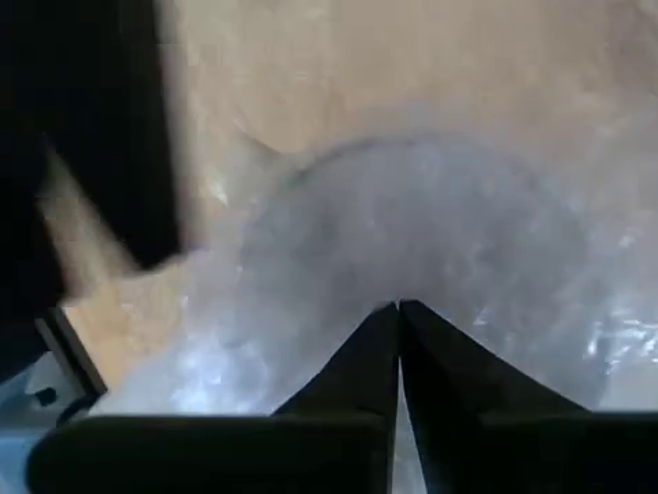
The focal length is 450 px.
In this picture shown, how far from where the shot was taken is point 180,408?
0.230m

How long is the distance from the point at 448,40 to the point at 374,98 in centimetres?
4.1

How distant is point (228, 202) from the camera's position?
0.220 meters

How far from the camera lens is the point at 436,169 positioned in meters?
0.196

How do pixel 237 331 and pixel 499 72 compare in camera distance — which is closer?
pixel 499 72

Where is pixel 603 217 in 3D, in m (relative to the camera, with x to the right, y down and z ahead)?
(0.117, -0.013, 0.181)

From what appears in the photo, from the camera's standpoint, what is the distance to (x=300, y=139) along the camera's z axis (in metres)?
0.211

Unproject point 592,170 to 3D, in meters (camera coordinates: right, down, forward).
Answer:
(0.112, -0.032, 0.181)

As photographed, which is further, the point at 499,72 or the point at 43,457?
the point at 499,72

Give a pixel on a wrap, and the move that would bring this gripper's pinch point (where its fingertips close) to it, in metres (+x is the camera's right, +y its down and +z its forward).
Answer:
(421, 227), offset (0.023, -0.028, 0.091)

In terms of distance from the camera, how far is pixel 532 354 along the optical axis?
0.624 ft

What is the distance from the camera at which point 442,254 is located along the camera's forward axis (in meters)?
0.197

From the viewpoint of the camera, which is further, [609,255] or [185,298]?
[185,298]

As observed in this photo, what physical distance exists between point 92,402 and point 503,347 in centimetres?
21.0

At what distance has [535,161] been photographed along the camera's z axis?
0.187 m

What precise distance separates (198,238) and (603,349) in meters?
0.193

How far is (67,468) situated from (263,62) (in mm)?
206

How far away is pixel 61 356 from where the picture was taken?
0.810 feet
